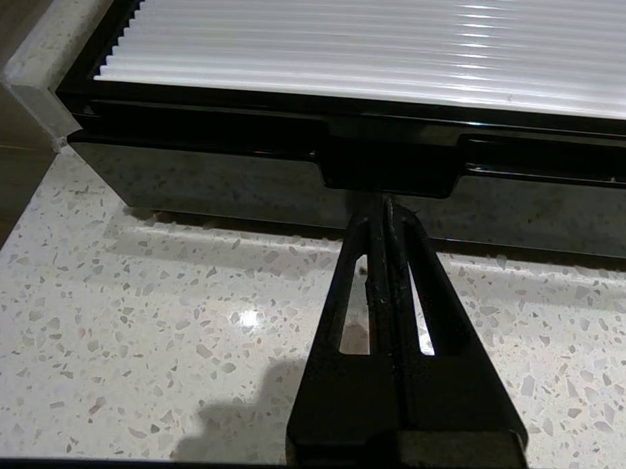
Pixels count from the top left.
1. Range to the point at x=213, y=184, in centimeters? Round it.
Its depth is about 16 centimeters.
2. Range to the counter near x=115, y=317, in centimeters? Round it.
Its depth is about 18 centimeters.
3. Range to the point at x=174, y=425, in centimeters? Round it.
Its depth is about 16 centimeters.
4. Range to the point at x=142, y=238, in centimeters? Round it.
Its depth is about 20 centimeters.
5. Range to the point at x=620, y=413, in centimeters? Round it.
Its depth is about 14 centimeters.
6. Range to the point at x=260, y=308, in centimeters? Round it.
Its depth is about 18 centimeters.
